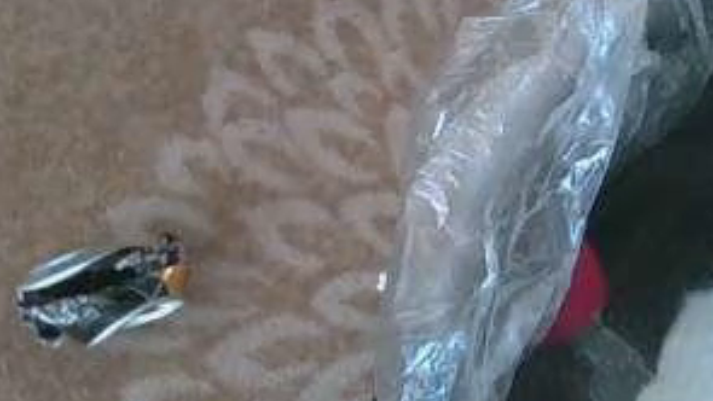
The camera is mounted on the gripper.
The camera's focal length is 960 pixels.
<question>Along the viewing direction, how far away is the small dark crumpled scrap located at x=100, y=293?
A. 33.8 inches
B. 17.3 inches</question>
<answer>B</answer>
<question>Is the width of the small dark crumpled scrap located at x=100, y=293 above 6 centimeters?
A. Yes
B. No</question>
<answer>B</answer>
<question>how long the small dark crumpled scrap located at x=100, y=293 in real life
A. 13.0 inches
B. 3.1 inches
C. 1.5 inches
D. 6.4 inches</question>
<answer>B</answer>
